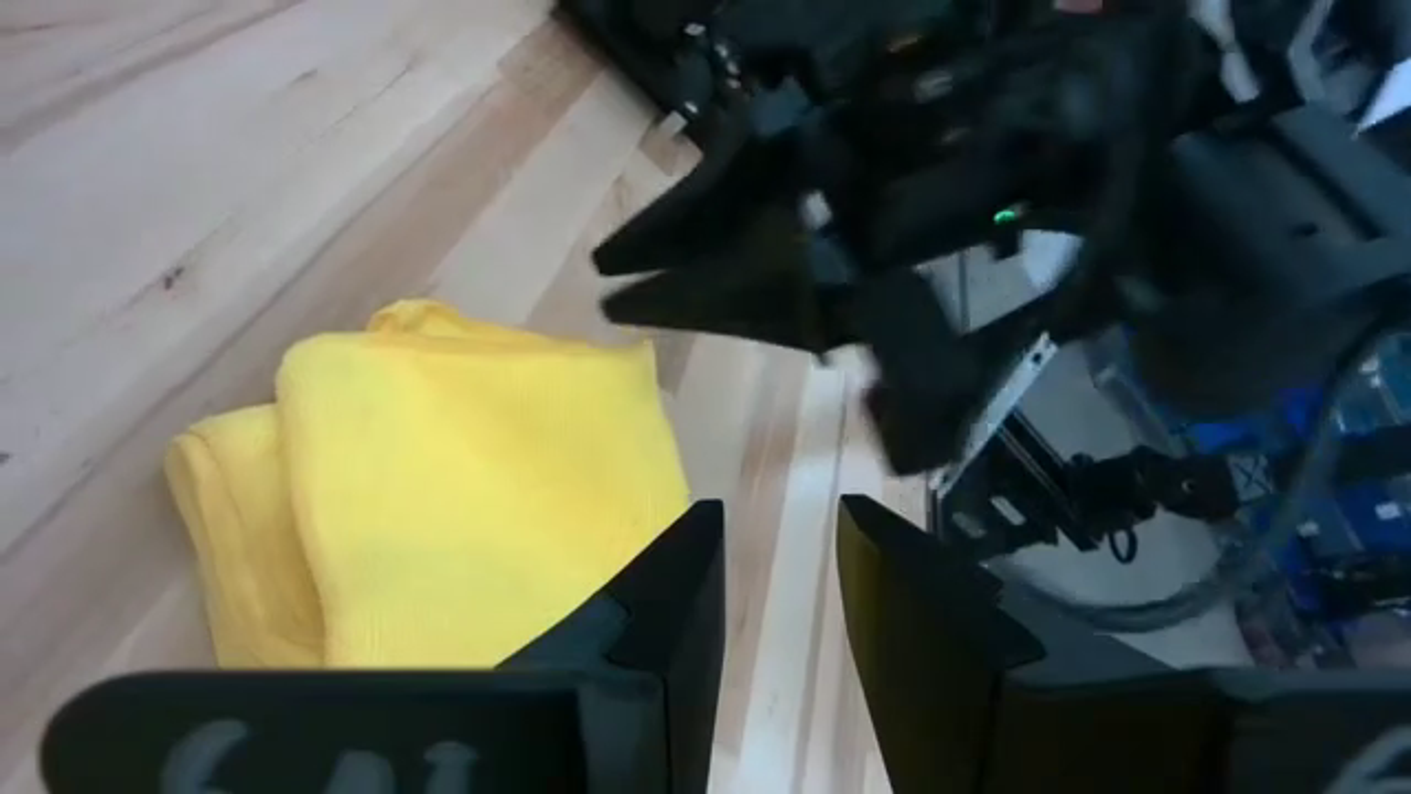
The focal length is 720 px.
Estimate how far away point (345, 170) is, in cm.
28.9
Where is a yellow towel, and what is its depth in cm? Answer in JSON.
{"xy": [419, 503], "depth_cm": 22.1}
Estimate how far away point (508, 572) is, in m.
0.232
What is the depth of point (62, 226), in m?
0.211
